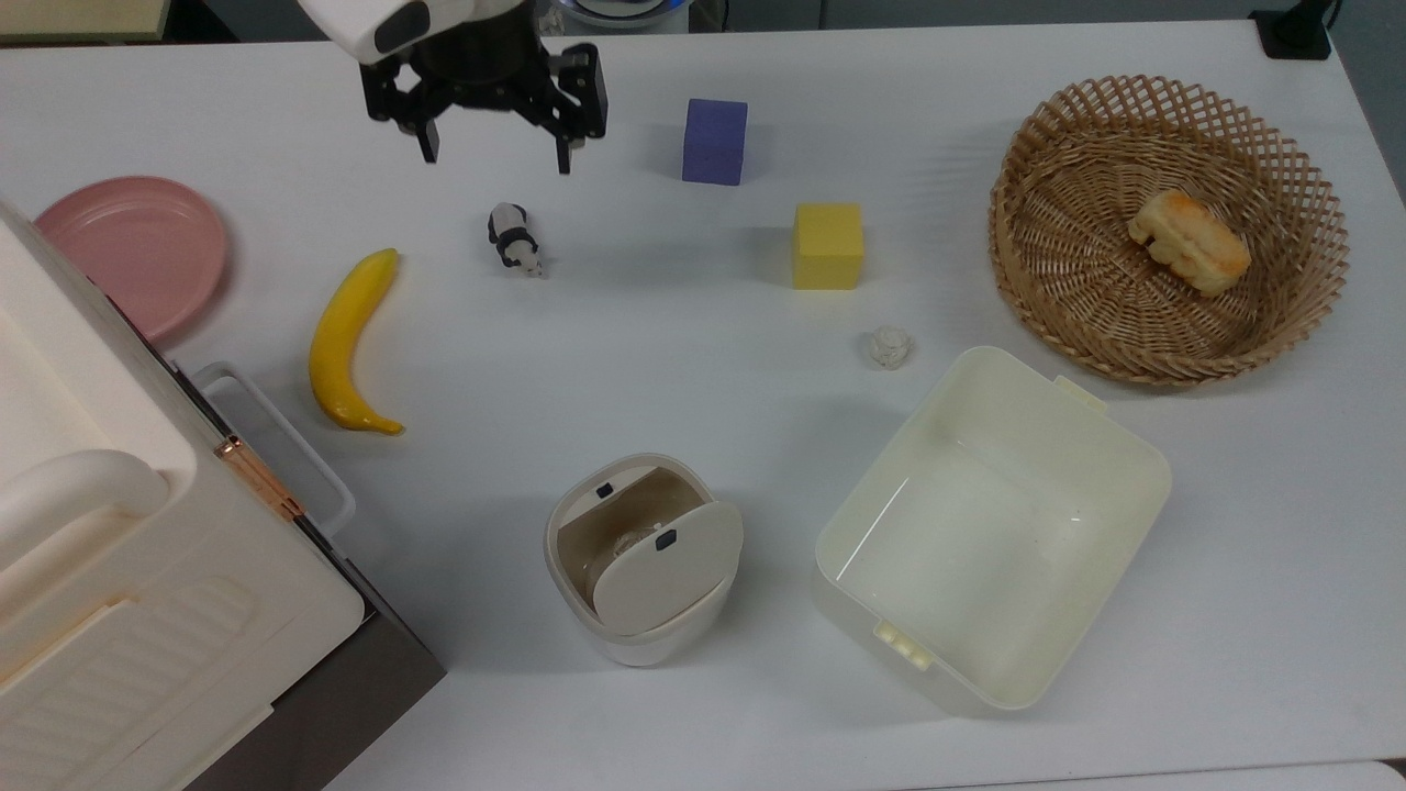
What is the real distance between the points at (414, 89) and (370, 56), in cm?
15.0
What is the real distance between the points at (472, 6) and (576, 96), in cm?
11.1
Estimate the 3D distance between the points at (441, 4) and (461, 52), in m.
0.049
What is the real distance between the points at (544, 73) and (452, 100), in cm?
6.2
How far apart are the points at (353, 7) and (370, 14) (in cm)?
1.0
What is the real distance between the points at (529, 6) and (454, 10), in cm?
6.4
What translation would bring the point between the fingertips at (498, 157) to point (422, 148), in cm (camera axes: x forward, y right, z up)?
-2.2, -4.7, 0.1
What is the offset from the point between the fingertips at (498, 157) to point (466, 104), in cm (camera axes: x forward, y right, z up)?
-6.6, -0.6, 1.7
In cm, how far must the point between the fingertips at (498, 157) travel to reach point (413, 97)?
7.0
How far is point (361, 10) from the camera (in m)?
0.477
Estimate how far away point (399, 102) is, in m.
0.635
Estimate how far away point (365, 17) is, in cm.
47.7
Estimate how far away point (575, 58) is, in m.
0.597
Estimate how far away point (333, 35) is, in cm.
48.3
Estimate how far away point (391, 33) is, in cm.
49.0
